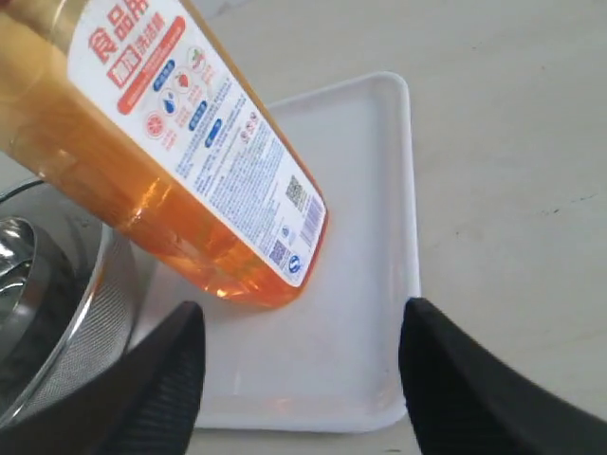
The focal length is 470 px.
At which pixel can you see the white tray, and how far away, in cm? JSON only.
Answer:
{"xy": [360, 237], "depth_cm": 30.2}

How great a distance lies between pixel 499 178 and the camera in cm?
28.4

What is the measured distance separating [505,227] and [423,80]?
0.154 m

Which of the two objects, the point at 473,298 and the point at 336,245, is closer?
the point at 473,298

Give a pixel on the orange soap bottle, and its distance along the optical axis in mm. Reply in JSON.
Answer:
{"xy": [171, 142], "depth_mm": 196}

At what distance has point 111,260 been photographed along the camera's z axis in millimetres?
282

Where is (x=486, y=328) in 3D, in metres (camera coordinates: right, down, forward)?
(0.092, 0.060, 0.236)

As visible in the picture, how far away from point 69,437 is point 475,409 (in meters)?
0.057

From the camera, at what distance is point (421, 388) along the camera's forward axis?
0.094 metres

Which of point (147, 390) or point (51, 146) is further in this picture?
point (51, 146)

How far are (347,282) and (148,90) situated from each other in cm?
16.4

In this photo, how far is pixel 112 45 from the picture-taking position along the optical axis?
0.554 feet

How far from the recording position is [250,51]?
0.525 m

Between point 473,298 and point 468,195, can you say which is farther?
point 468,195

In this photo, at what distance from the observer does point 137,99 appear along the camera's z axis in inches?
7.10

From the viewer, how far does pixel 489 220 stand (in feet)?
0.886

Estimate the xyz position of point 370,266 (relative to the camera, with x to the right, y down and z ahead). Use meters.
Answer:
(0.042, 0.036, 0.287)

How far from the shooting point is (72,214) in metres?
0.392

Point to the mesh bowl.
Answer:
(110, 301)
